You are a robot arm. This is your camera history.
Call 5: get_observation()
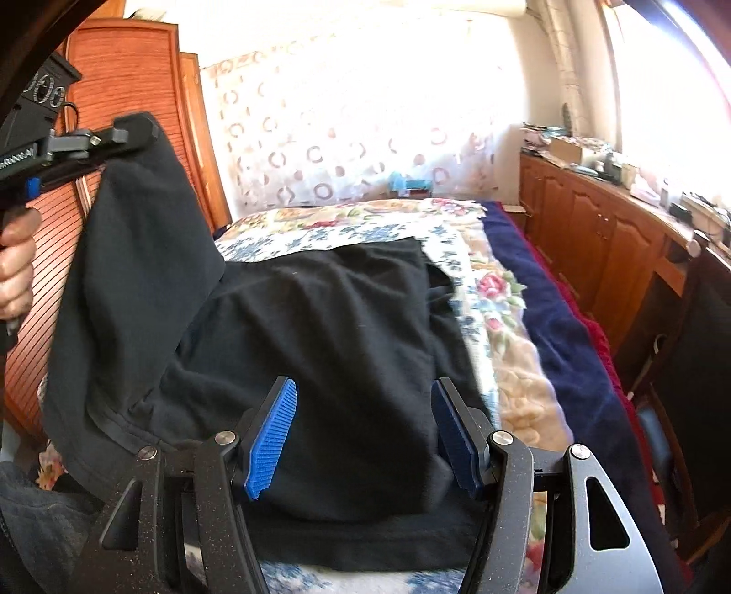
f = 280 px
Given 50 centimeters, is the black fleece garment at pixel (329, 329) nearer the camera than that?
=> Yes
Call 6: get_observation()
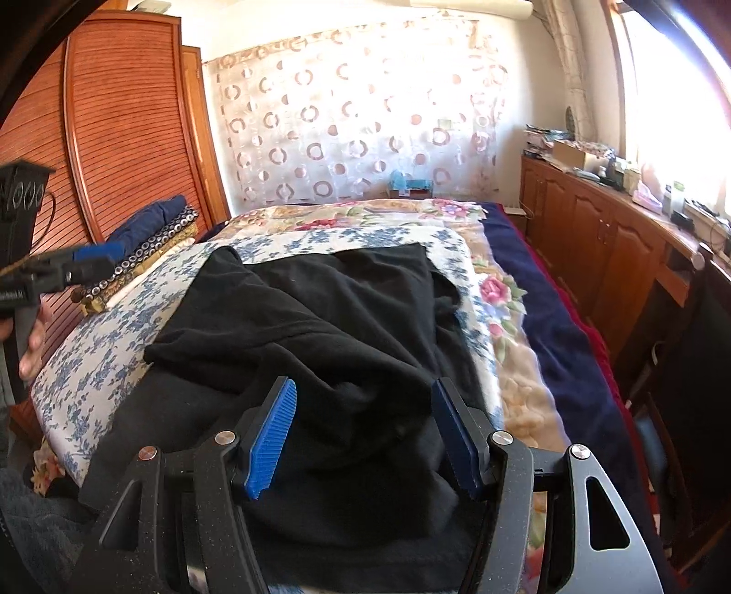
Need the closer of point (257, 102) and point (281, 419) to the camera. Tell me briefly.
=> Should be point (281, 419).
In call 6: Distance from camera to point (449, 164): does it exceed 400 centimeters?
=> No
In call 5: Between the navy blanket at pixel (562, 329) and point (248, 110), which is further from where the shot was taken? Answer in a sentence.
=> Point (248, 110) is more distant.
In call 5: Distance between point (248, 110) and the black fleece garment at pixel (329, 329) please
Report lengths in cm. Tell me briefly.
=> ~228 centimeters
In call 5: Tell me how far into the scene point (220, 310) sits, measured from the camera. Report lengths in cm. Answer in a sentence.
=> Point (220, 310) sits about 28 centimeters away.
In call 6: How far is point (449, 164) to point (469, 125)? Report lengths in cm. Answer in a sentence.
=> My estimate is 33 centimeters.
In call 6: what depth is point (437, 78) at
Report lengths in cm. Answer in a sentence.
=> That's 135 centimeters.
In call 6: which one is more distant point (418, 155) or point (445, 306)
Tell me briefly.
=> Point (418, 155), by depth.
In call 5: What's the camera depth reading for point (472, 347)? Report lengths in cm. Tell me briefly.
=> Somewhere near 20 centimeters.
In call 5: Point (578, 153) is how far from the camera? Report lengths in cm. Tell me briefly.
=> Approximately 98 centimeters.
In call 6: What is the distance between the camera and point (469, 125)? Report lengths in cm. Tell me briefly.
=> About 152 centimeters from the camera.
